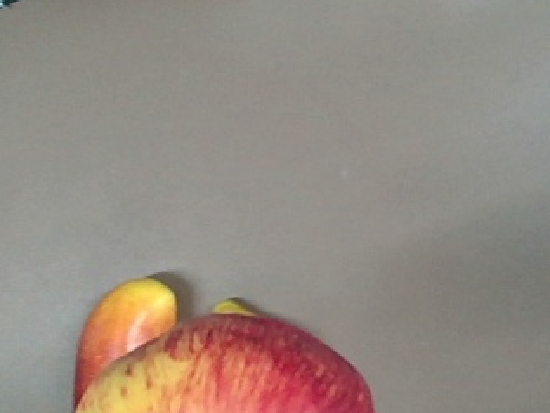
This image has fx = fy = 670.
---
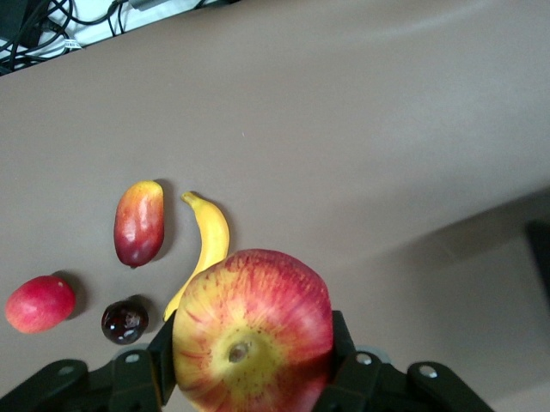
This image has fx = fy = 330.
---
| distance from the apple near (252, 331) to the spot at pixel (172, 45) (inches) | 18.7 |
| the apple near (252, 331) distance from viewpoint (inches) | 4.7 |
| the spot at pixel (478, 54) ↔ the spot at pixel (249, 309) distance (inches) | 20.2 |
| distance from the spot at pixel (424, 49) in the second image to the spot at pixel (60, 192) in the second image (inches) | 22.4 |
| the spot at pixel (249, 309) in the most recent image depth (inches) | 4.7 |
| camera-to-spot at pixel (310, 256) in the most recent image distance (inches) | 19.2 |
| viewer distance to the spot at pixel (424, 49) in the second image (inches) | 18.2 |
